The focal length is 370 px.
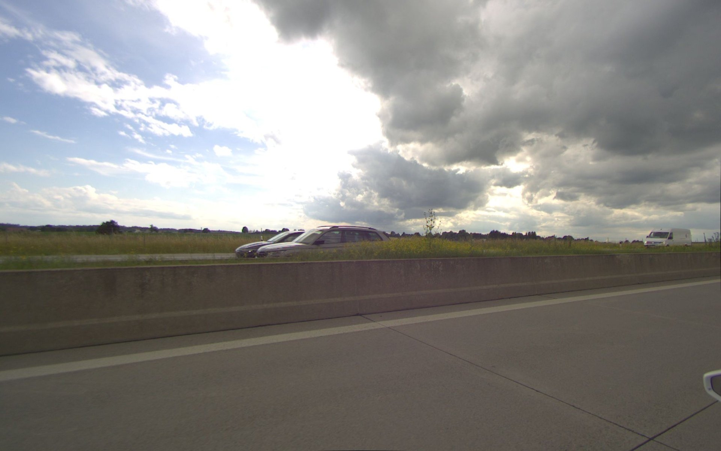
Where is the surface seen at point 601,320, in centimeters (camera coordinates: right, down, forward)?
(399, 149, 618)

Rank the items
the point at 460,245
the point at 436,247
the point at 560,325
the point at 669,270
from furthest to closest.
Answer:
the point at 669,270
the point at 460,245
the point at 436,247
the point at 560,325

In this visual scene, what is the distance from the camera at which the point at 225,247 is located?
22979mm

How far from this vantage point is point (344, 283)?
6.50 meters

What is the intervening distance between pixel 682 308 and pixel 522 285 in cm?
298

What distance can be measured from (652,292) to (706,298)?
100 cm

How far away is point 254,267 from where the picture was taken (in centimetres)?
568

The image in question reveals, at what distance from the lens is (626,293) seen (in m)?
9.15

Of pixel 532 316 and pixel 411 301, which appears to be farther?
pixel 411 301

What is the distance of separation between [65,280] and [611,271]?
506 inches

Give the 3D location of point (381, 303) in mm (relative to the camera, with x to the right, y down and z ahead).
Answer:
(338, 1327, 6741)

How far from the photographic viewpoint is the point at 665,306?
301 inches

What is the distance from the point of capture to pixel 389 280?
6924 mm

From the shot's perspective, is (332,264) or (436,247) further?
(436,247)

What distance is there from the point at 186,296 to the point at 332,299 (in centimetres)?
225

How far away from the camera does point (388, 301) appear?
6.84 metres

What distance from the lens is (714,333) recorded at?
5.68 meters

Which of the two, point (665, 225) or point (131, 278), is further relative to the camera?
point (665, 225)

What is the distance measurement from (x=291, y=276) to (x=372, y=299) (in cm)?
154

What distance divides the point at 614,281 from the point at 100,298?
12.5 m

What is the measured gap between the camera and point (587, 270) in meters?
10.4

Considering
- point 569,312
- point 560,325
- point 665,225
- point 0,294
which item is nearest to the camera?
point 0,294

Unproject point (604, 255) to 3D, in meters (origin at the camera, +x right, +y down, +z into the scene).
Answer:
(7.13, 0.76, 10.95)
